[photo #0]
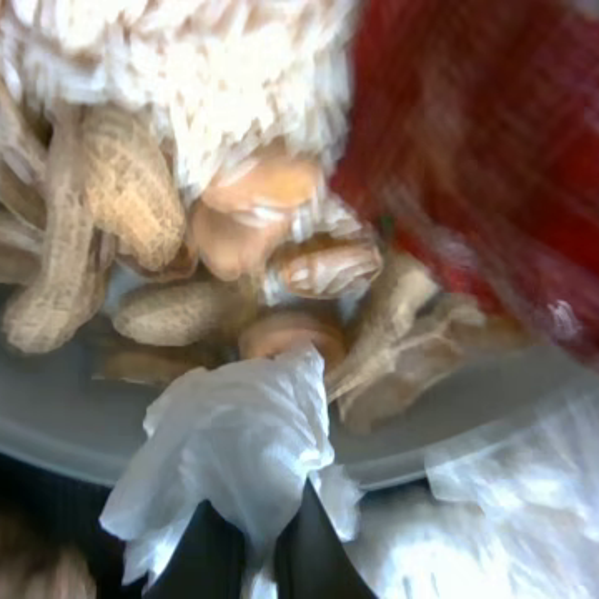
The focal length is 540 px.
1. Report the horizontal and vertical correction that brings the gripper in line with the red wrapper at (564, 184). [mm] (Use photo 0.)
Right 35 mm, up 57 mm
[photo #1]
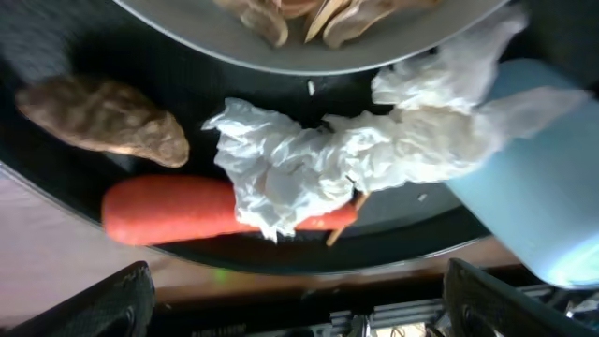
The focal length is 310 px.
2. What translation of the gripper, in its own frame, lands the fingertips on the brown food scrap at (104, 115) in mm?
Left 72 mm, up 41 mm, forward 38 mm
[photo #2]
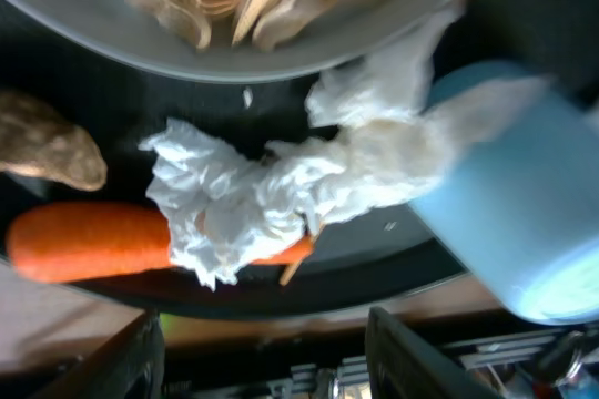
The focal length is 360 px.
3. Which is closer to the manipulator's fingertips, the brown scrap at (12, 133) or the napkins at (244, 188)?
The napkins
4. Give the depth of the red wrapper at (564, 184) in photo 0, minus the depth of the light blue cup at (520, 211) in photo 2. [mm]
-64 mm
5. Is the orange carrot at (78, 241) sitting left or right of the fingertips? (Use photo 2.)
Left
